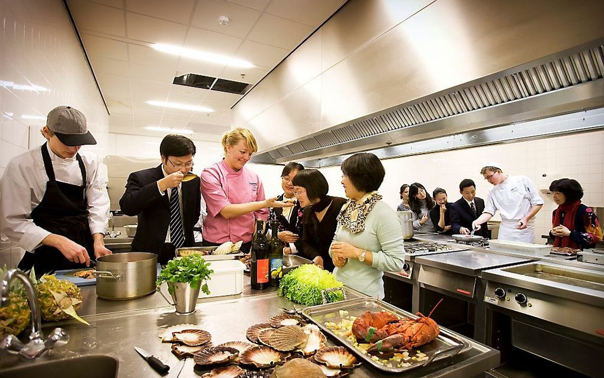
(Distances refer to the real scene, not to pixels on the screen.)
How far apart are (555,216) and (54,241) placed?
4.43 m

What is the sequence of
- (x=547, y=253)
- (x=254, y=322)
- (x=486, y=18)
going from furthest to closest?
(x=547, y=253) > (x=486, y=18) > (x=254, y=322)

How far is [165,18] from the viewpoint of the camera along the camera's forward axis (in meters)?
3.40

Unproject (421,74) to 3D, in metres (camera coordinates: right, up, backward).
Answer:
(0.95, 0.91, -2.54)

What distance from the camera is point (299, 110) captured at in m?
4.26

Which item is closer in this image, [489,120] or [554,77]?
[554,77]

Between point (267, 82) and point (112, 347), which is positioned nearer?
point (112, 347)

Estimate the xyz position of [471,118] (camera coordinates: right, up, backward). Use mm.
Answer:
(1300, 544, -2439)

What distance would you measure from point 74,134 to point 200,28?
2.32 metres

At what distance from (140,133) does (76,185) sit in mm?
8327

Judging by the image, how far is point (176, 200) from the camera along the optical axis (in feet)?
7.06

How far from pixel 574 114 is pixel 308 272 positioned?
228cm

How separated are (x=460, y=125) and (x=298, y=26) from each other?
217cm

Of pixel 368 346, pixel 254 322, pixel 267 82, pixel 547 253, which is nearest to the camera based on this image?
pixel 368 346

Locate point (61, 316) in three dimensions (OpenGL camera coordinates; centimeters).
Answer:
(-86, -46, -114)

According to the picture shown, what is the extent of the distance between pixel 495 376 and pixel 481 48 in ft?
7.32

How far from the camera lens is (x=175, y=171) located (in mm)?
2172

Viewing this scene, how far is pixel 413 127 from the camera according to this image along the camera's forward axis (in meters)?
2.91

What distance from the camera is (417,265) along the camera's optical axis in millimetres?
2875

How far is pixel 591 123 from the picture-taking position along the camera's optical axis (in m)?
2.16

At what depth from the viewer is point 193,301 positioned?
4.18ft

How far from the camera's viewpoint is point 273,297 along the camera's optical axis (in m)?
1.46

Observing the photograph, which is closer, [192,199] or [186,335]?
[186,335]
